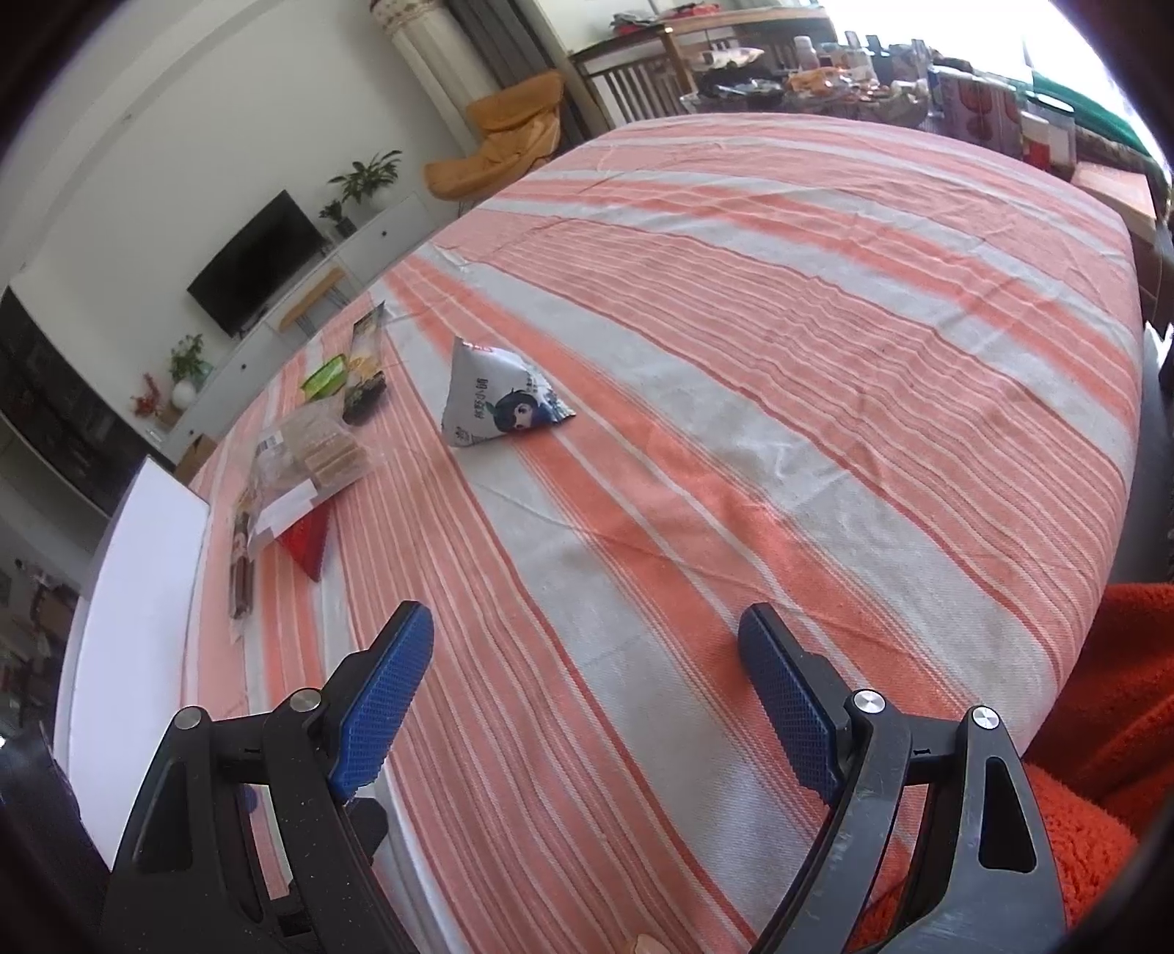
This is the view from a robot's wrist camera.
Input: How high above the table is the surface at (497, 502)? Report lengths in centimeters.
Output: 0 cm.
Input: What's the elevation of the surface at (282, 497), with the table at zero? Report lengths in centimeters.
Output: 3 cm.
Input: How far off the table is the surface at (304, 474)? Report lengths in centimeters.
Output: 3 cm.
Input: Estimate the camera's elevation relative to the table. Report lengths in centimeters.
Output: 13 cm.
